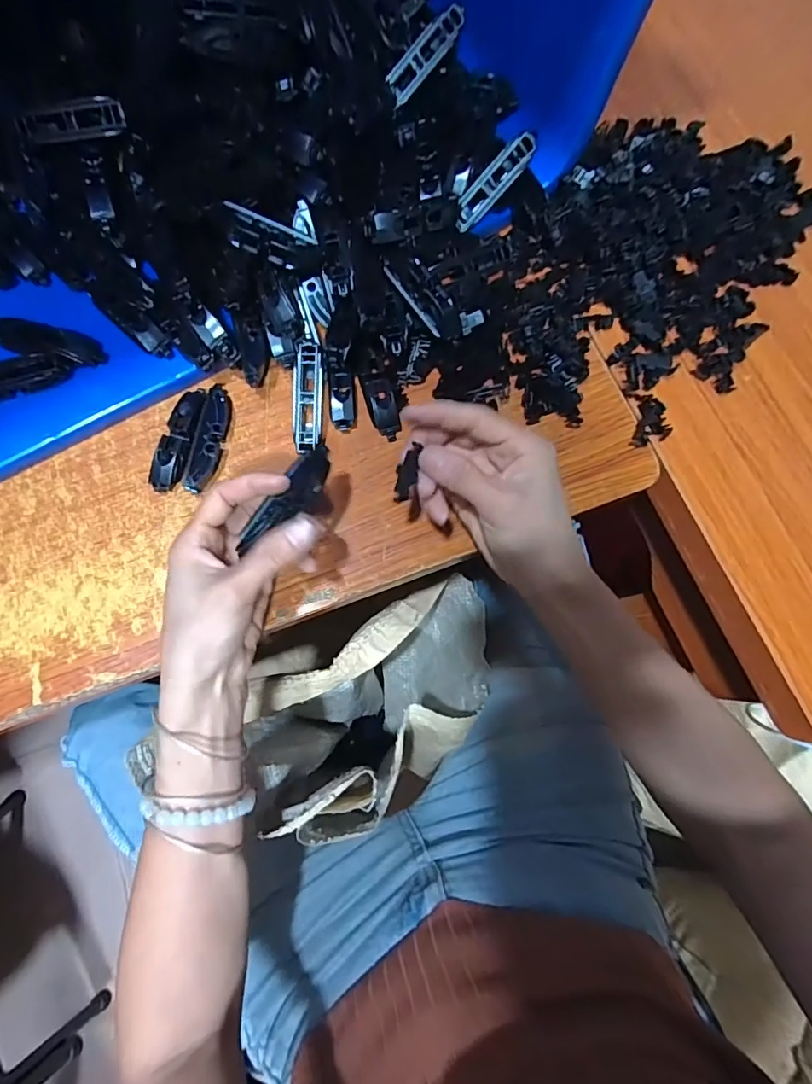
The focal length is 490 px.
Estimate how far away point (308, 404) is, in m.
0.34
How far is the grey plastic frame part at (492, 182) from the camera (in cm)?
35.0
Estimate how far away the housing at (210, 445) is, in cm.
34.8
